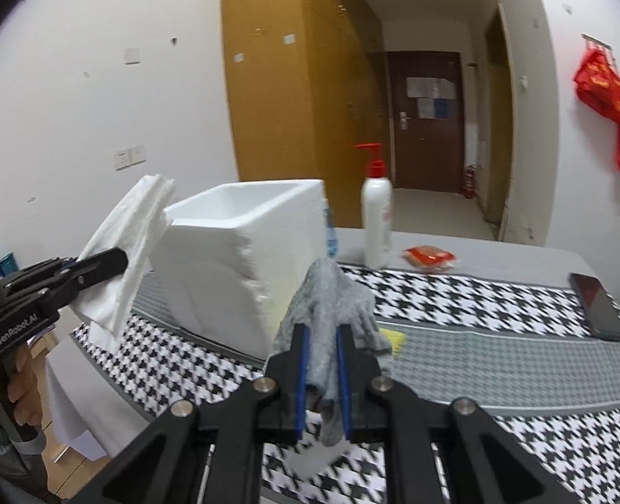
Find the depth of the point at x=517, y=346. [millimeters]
230
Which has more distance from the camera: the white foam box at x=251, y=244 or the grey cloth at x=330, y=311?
white foam box
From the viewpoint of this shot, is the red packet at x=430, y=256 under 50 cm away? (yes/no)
yes
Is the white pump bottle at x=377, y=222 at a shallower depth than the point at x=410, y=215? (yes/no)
yes
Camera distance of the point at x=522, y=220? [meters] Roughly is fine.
1.30
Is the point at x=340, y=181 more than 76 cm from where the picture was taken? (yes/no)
yes
